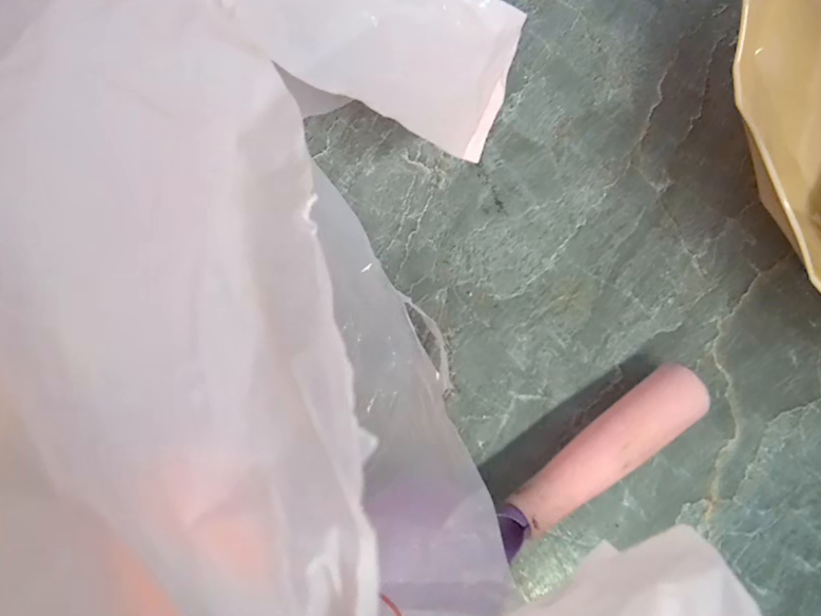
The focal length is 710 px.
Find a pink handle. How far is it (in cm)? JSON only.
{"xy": [662, 404], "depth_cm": 29.5}
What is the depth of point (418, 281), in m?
0.31
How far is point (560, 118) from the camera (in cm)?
34.1
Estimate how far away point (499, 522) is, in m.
0.28
